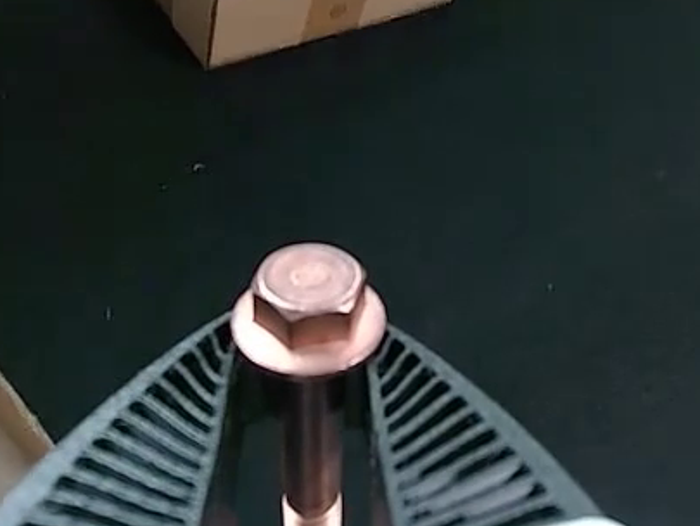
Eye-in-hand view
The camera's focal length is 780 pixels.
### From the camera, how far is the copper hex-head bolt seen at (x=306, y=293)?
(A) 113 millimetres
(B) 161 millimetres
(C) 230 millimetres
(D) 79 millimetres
A

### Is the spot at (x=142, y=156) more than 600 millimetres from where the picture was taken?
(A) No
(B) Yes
A

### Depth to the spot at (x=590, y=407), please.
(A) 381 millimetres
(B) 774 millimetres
A

